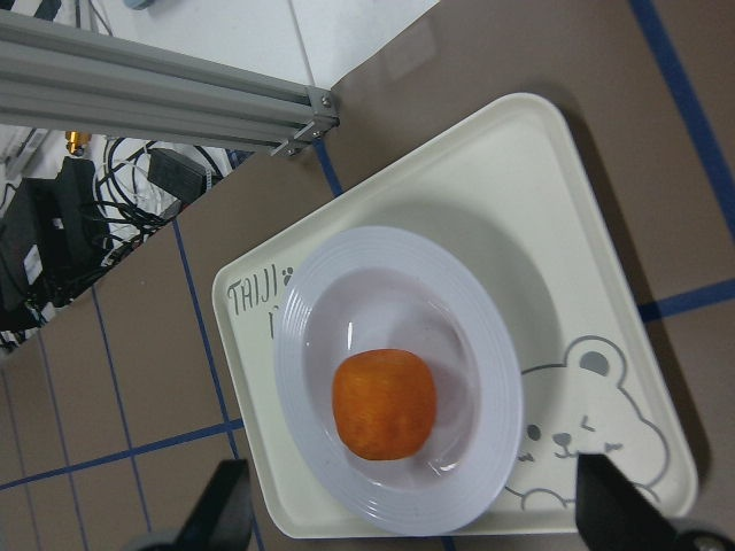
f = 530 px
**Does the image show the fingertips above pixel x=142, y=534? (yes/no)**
yes

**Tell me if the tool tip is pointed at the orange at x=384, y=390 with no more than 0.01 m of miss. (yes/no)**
no

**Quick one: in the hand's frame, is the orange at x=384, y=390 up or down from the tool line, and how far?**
0.032 m down

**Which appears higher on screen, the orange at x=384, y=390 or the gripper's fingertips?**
the orange at x=384, y=390

